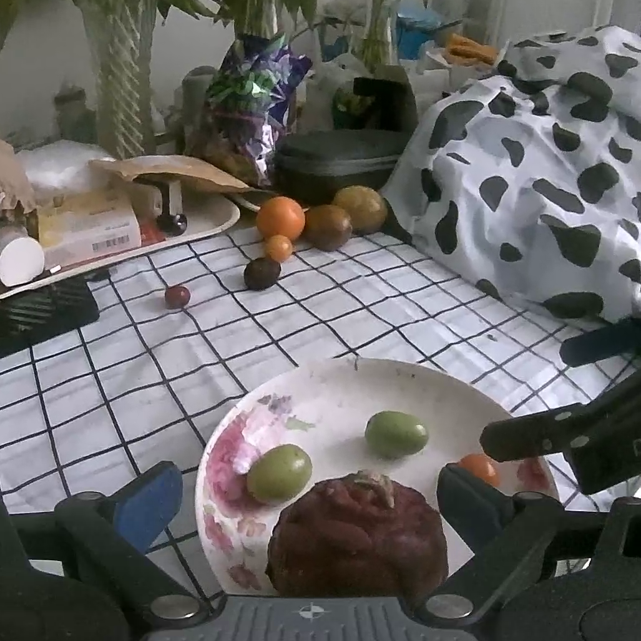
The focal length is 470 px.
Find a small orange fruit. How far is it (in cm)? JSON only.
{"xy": [281, 216], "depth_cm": 46.4}
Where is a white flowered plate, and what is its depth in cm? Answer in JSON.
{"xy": [319, 407], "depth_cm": 30.2}
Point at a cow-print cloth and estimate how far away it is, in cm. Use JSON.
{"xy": [572, 181], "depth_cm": 51.6}
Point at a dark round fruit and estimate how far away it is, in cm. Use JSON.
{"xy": [259, 272], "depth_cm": 41.7}
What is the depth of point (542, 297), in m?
0.425
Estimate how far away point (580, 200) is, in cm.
49.4
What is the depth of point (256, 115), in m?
0.508
